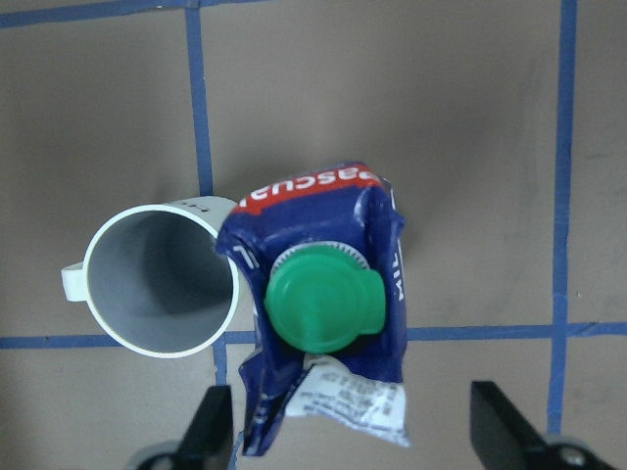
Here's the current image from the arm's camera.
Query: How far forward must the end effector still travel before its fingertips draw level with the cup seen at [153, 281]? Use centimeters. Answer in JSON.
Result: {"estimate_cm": 14.0}
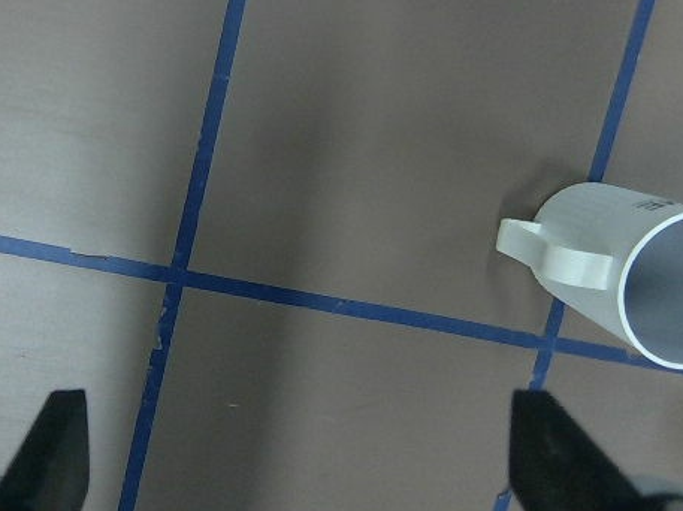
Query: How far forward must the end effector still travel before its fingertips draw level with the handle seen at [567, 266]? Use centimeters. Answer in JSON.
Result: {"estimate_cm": 18.5}
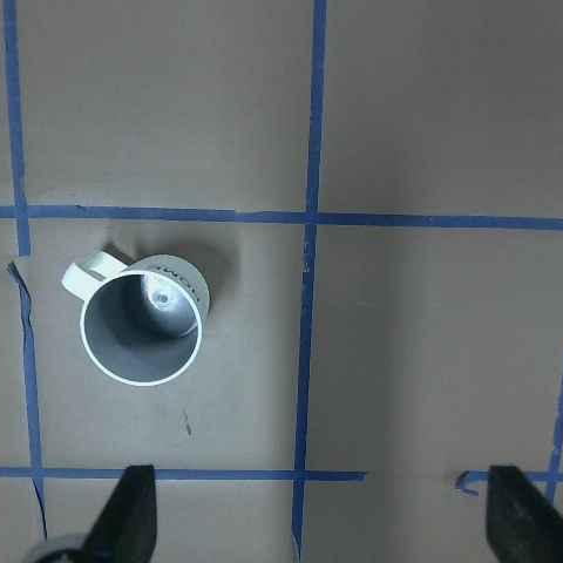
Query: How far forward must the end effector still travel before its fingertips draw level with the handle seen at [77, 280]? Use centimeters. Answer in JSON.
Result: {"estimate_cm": 22.3}
